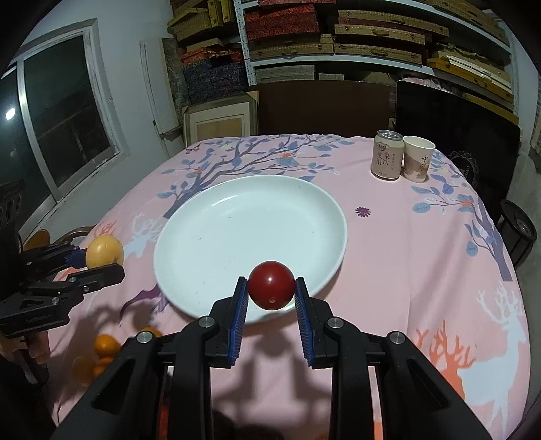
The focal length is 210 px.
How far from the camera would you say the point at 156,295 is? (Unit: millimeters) 239 millimeters.
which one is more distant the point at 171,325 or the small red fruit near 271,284 The point at 171,325.
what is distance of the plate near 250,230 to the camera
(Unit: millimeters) 301 millimeters.
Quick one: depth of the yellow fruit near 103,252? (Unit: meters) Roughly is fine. 0.13 meters.
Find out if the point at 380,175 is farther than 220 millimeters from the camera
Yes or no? Yes.
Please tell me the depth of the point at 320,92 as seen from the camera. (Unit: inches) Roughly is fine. 41 inches.
